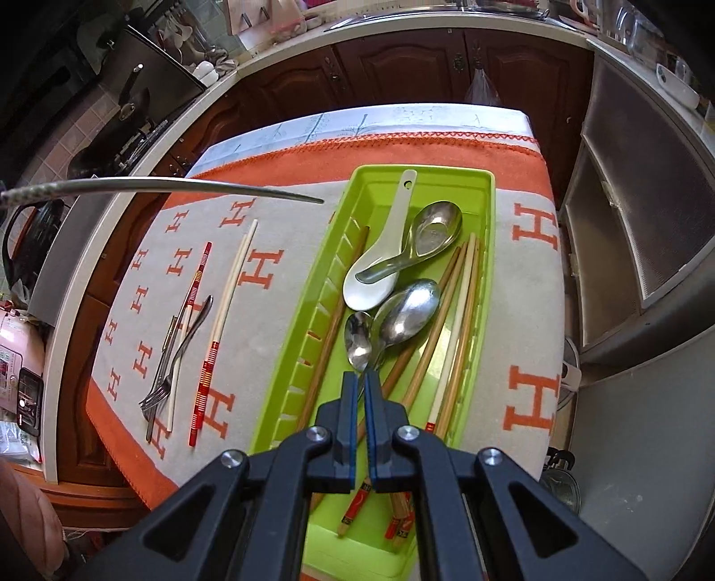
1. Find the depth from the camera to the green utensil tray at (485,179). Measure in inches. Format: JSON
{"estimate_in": 7.1}
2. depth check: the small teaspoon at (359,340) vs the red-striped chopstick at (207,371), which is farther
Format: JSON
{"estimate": "red-striped chopstick"}
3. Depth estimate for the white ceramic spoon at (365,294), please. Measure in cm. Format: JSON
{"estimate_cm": 20.4}
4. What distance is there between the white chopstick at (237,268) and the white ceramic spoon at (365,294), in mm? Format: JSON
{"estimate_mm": 160}
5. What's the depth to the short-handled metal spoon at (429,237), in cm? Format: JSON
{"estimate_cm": 20.3}
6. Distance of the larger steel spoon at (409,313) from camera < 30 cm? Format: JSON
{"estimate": true}
